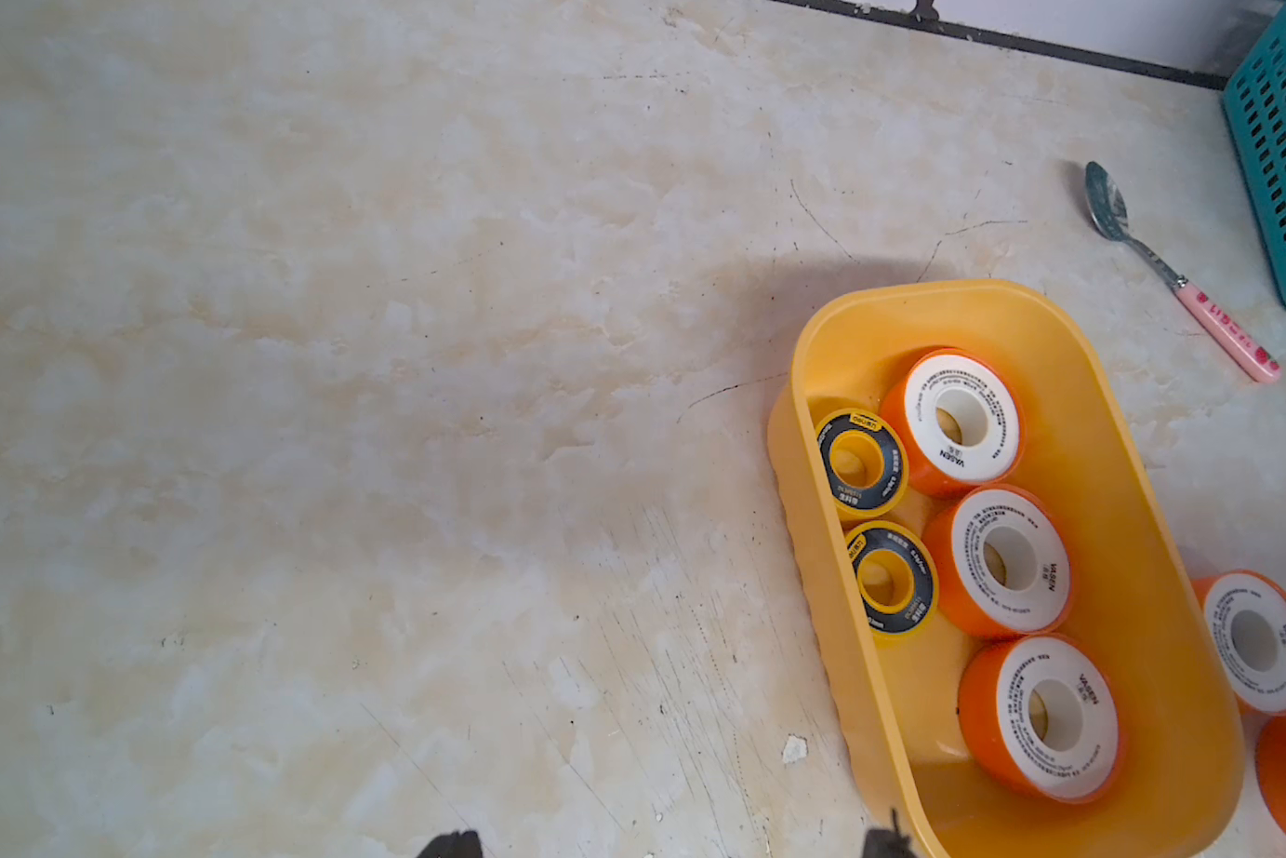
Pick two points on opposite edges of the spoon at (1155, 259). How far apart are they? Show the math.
Real size ≈ 16.4 cm
Edge pixels: (1085, 182), (1264, 381)
Size in the image = √((1264 - 1085)² + (381 - 182)²) = 268 px
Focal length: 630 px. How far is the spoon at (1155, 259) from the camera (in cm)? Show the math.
Distance = focal length × real size / size in the image = 630 × 16.4 / 268 = 38.6 cm
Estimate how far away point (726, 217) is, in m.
0.358
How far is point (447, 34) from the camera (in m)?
0.354
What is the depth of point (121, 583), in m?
0.253
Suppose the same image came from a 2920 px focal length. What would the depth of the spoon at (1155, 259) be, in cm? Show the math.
Distance = focal length × real size / size in the image = 2920 × 16.4 / 268 = 178.7 cm
